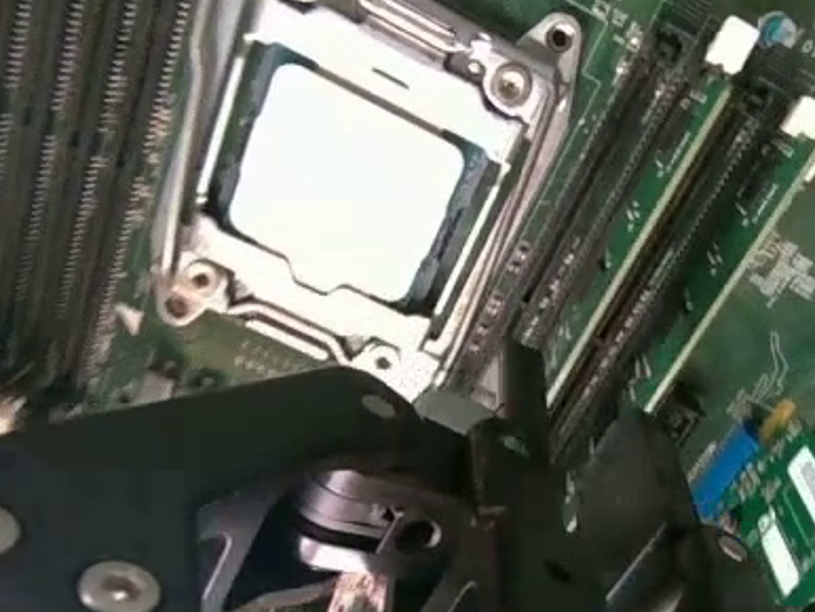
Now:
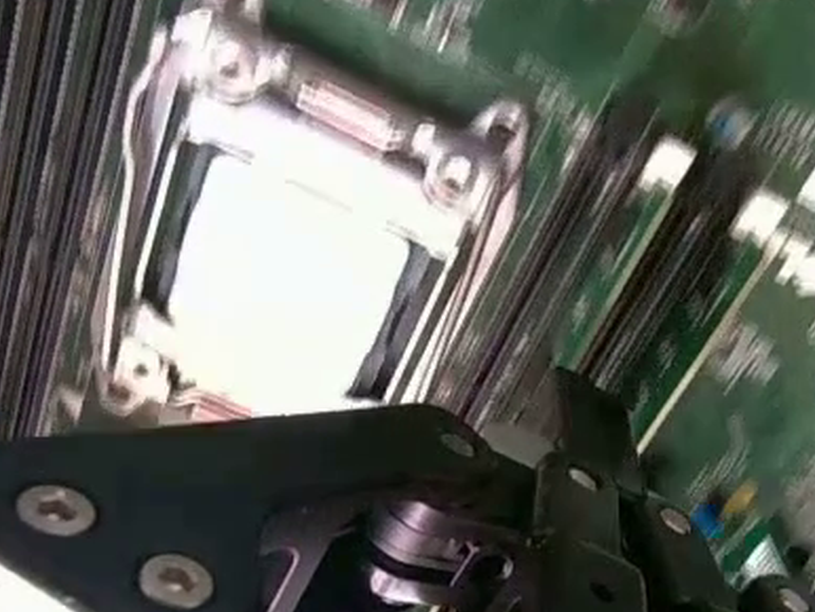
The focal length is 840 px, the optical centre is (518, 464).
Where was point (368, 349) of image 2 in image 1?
[422, 260]
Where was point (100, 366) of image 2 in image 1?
[159, 278]
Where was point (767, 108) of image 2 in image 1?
[814, 18]
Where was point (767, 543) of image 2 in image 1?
[809, 449]
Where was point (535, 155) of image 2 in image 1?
[588, 65]
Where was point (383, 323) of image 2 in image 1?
[437, 233]
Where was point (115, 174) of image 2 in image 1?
[182, 81]
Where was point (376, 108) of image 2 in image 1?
[437, 16]
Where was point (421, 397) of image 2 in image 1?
[469, 313]
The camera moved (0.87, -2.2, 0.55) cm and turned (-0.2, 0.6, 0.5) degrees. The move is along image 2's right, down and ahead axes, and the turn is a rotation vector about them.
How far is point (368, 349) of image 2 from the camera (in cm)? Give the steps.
Match in image 1: (422, 260)
Lens distortion: small
Without the rotation = (422, 260) rotated by (0.2, -0.6, -0.5) degrees = (411, 258)
Disparity in y = 258 − 349 = -91 px
Pixels from centre = 258 − 464 = -206 px
Depth = (focal length × move down − pixels from centre × move ahead) ÷ disparity = (840 × (-2.2) − (-206) × 0.55) ÷ (-91) = (-1848 − (-113.3)) ÷ (-91) = -1734.7 ÷ (-91) = 19.1 cm
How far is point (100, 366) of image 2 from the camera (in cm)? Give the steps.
Match in image 1: (159, 278)
Lens distortion: small
Without the rotation = (159, 278) rotated by (0.2, -0.6, -0.5) degrees = (147, 277)
Disparity in y = 277 − 366 = -89 px
Pixels from centre = 277 − 464 = -187 px
Depth = (focal length × move down − pixels from centre × move ahead) ÷ disparity = (840 × (-2.2) − (-187) × 0.55) ÷ (-89) = (-1848 − (-102.85)) ÷ (-89) = -1745.15 ÷ (-89) = 19.6 cm
